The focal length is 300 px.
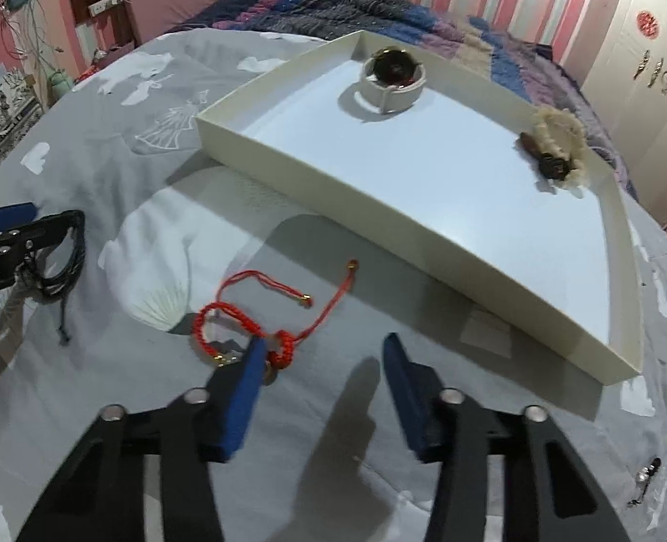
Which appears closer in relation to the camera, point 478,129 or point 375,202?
point 375,202

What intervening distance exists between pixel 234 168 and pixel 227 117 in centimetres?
4.0

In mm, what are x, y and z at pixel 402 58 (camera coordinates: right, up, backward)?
(66, 195, -219)

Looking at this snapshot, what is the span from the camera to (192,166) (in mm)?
177

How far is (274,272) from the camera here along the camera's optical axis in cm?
14.9

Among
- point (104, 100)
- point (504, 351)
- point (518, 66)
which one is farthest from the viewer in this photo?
point (518, 66)

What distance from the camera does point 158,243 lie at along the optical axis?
0.148 meters

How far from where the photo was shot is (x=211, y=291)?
140 millimetres

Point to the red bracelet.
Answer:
(245,327)

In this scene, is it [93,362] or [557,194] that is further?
[557,194]

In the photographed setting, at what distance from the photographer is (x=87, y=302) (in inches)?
4.96

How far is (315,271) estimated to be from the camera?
152 mm

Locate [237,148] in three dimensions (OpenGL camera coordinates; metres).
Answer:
(-0.055, 0.071, -0.156)

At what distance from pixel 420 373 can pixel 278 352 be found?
0.067 metres

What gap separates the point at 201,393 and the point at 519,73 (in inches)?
60.82

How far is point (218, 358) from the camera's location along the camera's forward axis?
12.5cm

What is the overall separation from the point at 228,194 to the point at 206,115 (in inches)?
2.14

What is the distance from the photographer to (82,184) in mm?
161
